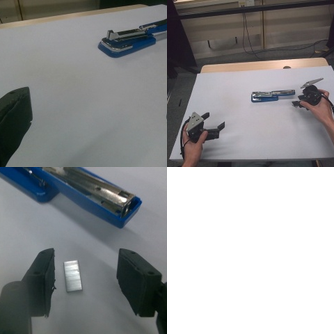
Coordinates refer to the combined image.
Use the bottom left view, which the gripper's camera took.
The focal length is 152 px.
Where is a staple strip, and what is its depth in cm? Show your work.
Pixel: (72, 275)
Endpoints: (70, 261), (74, 291)
Apparent span = sqrt((74 - 70)^2 + (291 - 261)^2) = 30 px
Real span ≈ 2.4 cm
Distance = focal length * real span / apparent span = 152 * 2.4 / 30 = 12.2 cm
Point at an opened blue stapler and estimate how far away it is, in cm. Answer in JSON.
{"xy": [89, 190], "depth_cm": 11.5}
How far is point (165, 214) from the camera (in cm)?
14.1
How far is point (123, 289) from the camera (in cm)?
8.8
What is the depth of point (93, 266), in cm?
12.9
